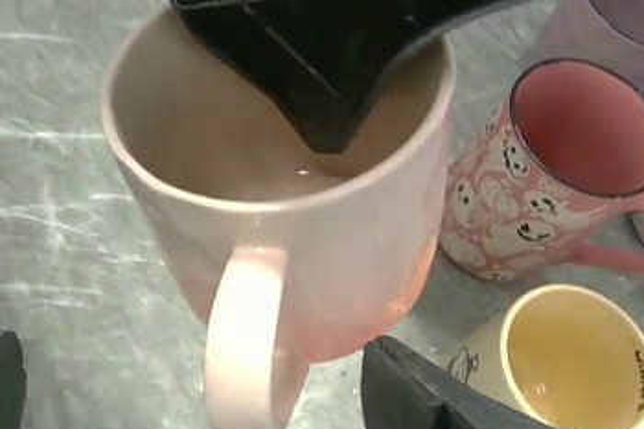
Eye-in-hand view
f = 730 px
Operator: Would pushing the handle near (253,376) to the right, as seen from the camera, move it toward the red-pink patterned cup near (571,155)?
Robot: Yes.
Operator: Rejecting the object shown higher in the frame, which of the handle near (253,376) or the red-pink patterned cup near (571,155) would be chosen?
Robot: The handle.
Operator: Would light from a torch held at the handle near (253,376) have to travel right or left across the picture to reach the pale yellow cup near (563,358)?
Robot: Right.
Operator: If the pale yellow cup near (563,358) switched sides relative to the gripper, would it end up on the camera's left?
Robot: Yes.
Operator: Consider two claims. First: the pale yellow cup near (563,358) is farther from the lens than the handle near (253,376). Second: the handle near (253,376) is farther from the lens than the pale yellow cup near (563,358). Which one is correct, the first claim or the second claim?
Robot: The first claim.
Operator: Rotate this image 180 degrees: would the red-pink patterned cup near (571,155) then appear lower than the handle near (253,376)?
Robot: Yes.
